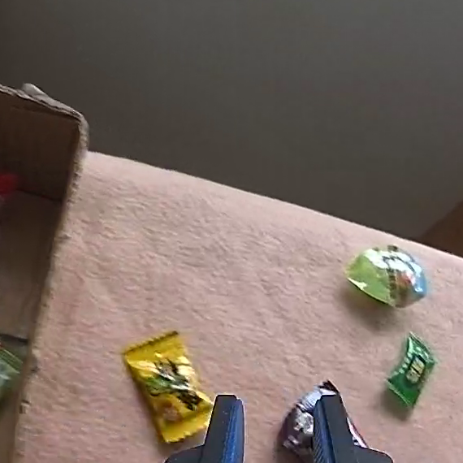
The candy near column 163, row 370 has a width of 2.5 centimeters.
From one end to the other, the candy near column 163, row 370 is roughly 4.7 centimeters.
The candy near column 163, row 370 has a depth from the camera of 21.8 centimeters.
